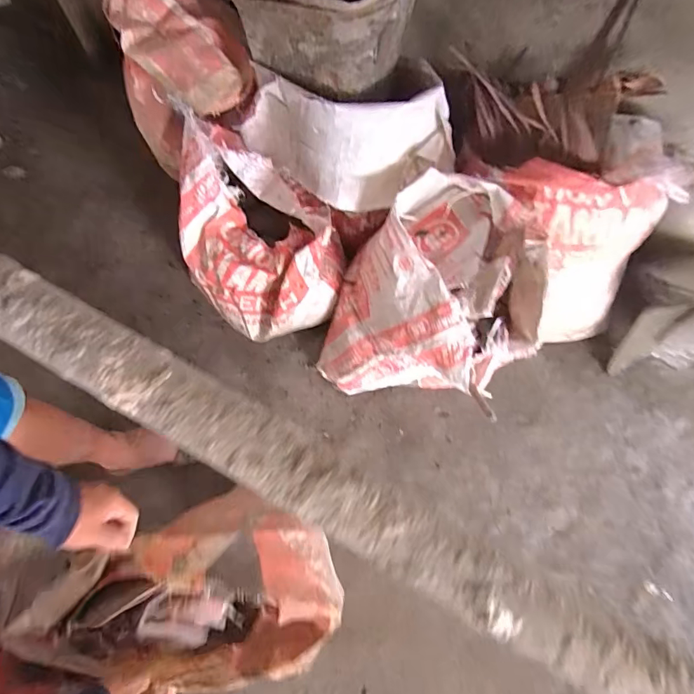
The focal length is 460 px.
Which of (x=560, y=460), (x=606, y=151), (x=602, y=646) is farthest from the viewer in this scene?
(x=560, y=460)

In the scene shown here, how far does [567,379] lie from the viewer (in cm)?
106.9

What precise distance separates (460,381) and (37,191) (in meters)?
1.11

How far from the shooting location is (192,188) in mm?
715

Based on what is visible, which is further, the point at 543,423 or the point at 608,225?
the point at 543,423

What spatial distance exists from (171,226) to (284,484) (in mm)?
925

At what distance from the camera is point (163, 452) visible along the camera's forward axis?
906 mm

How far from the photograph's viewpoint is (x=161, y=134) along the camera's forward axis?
0.79m

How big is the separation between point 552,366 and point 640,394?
20.4 centimetres

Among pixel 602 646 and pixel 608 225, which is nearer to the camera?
pixel 602 646

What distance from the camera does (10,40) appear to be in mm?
1137

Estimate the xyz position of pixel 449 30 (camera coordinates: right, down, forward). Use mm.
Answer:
(155, -492, 743)

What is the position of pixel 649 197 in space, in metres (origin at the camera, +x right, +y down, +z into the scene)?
(0.447, -0.222, 0.734)

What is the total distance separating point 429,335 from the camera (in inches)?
28.26

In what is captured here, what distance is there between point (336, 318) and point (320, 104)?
0.41 meters

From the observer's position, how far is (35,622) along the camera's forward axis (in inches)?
21.30

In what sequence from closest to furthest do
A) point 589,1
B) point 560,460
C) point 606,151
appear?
point 589,1
point 606,151
point 560,460

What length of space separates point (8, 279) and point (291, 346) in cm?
74.8

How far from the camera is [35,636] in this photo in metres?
0.54

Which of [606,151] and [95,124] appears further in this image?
[95,124]

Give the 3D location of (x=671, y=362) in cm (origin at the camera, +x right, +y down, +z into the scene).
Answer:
(71.0, 3.4, 108.3)

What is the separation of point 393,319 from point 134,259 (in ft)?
2.21

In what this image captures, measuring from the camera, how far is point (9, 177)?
1.08 m
